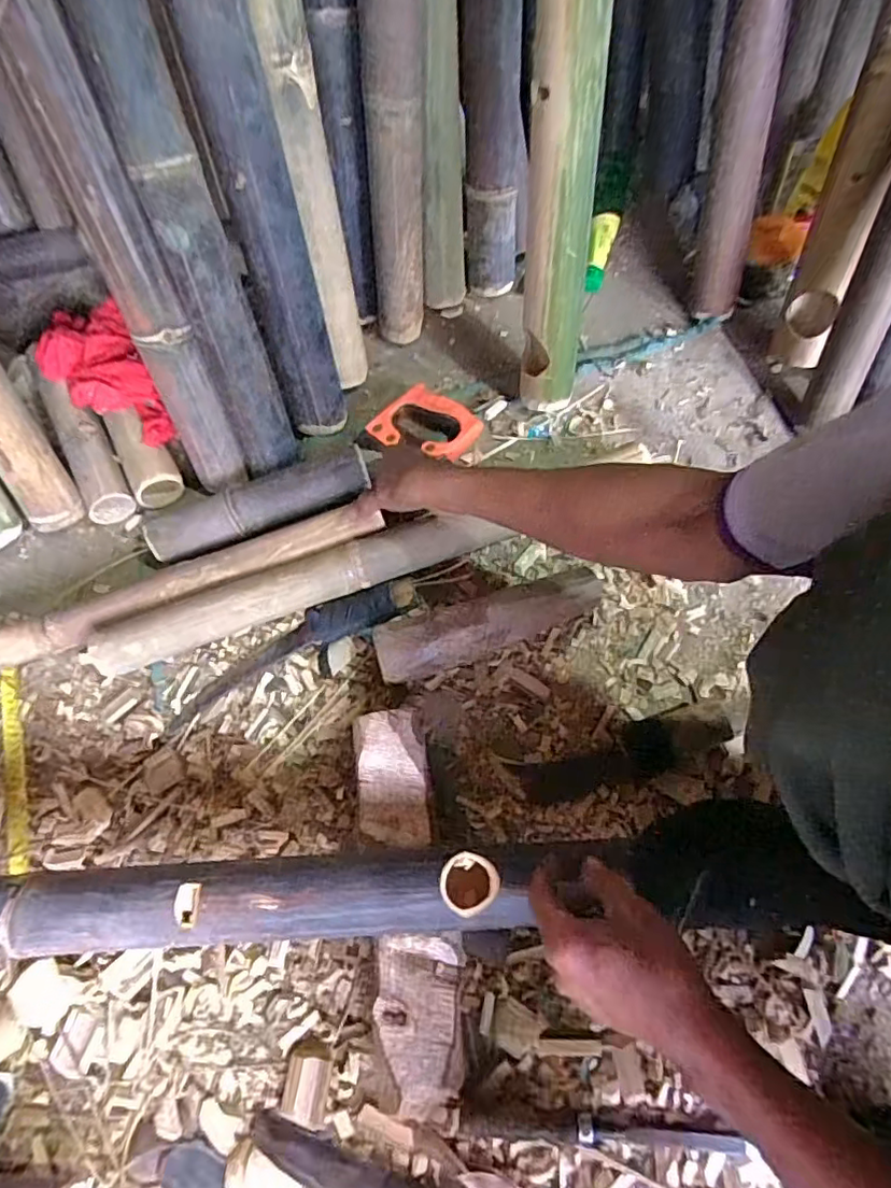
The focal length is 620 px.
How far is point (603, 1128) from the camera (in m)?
0.513
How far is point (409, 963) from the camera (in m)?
0.553
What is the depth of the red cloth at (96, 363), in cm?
78.6
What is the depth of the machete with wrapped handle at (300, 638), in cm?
70.3
